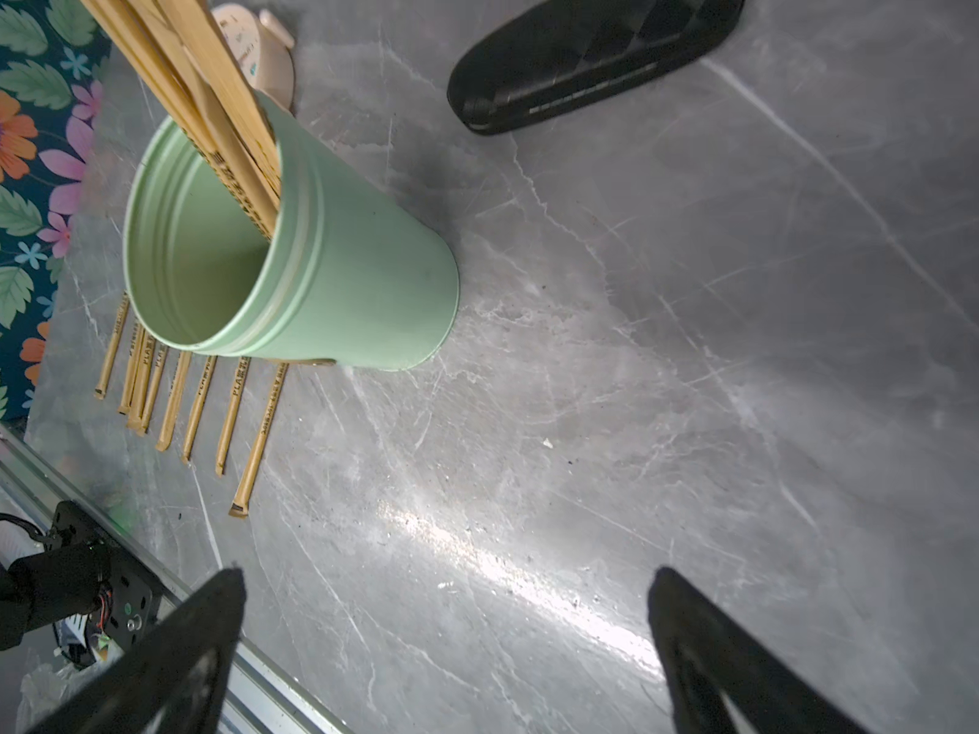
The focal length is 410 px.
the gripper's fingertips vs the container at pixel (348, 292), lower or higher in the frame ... lower
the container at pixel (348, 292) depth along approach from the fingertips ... 12 cm
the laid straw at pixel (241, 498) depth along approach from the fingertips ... 20 cm
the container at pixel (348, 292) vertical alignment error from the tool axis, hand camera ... up: 3 cm
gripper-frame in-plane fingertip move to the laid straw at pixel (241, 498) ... left: 17 cm and down: 17 cm
